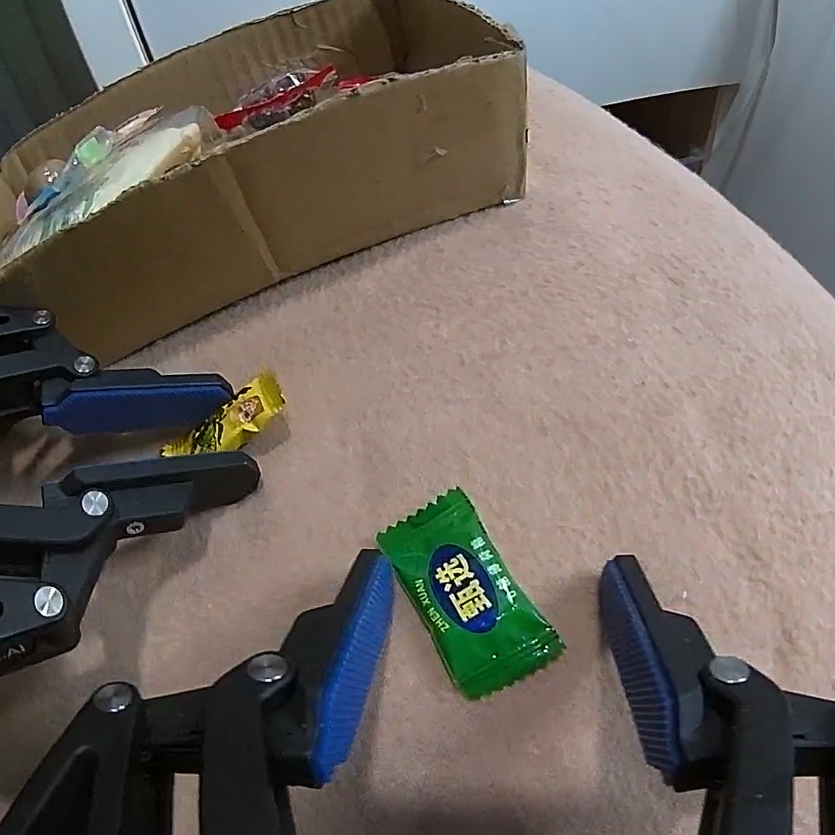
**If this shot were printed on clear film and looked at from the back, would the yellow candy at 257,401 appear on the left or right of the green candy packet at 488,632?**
Right.

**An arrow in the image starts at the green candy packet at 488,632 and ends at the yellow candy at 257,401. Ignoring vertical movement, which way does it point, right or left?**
Left.

